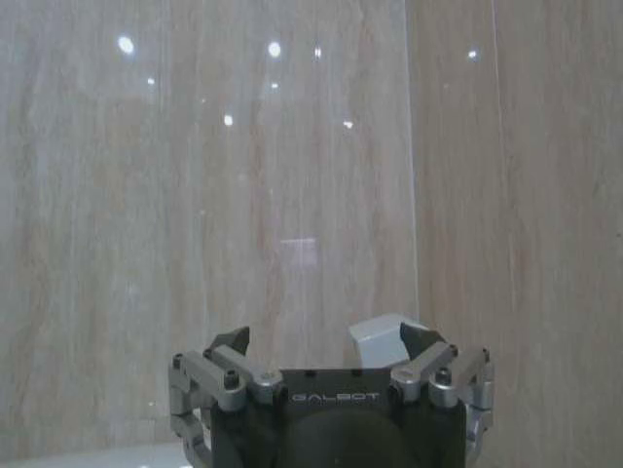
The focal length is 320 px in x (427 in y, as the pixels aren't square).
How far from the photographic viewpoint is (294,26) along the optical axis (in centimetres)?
48.8
